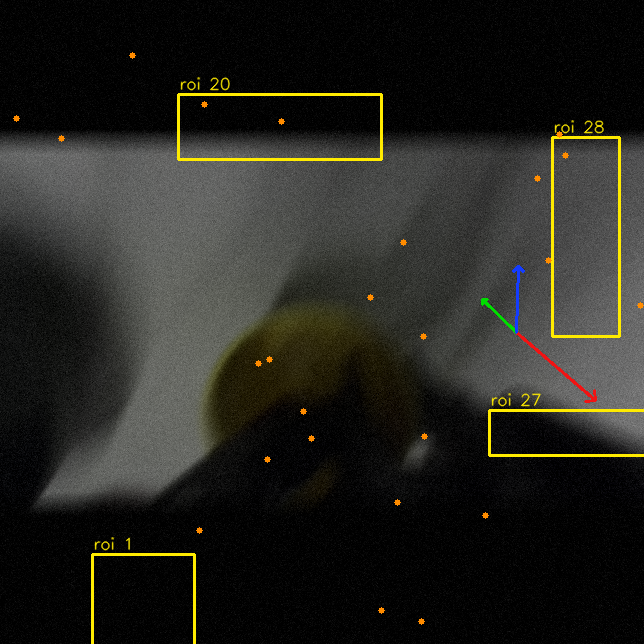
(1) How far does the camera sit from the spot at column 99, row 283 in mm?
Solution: 193 millimeters
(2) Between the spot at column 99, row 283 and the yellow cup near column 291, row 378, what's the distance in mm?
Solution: 119 millimeters
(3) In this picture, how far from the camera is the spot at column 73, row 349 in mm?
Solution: 182 millimeters
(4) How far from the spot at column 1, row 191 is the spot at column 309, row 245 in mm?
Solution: 162 millimeters
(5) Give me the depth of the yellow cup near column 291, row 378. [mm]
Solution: 192 millimeters
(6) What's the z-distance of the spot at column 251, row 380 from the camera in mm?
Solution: 171 millimeters
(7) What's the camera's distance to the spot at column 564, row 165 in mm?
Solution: 176 millimeters
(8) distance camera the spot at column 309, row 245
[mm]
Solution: 187 millimeters
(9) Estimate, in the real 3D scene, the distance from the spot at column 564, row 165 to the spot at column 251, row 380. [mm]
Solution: 191 millimeters
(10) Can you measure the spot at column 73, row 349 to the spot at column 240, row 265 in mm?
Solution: 97 millimeters
